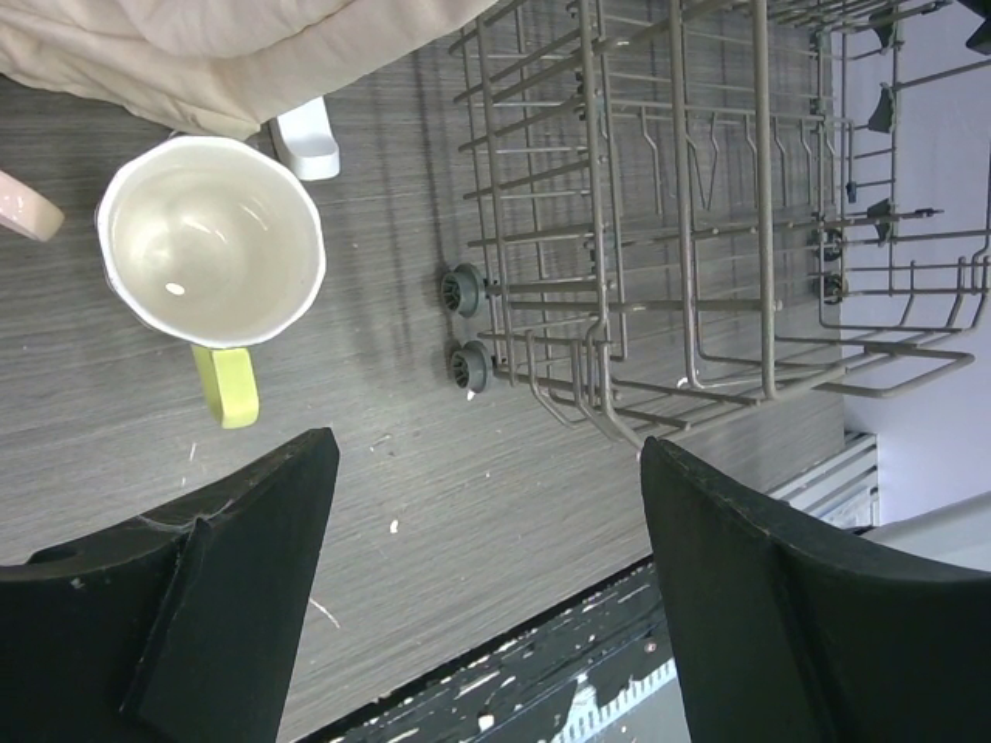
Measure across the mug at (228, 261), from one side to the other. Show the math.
True span ≈ 8.0 cm
Opposite edges: (149, 325), (309, 197)
Span in pixels = √((309 − 149)² + (325 − 197)²) = 205 px
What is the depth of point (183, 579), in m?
0.08
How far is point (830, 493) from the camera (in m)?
0.73
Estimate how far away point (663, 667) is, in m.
0.57
